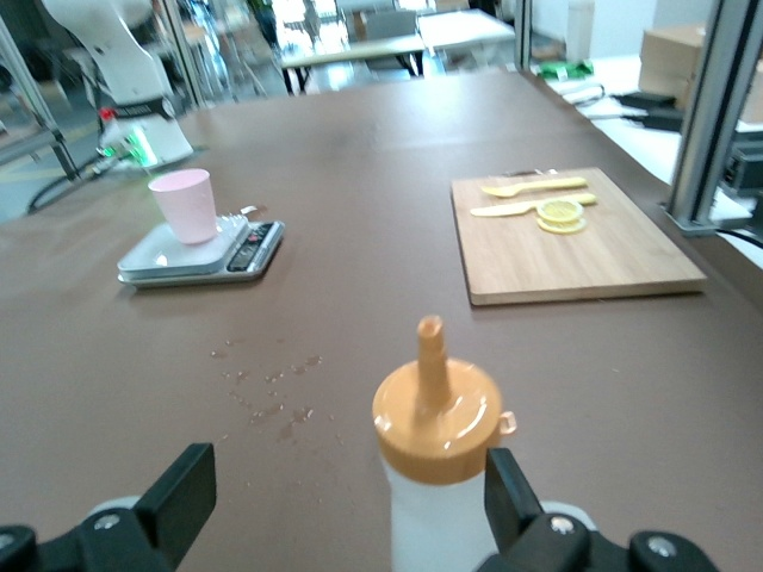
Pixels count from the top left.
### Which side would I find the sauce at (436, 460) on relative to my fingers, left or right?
right

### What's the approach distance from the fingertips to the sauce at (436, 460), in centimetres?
0.7

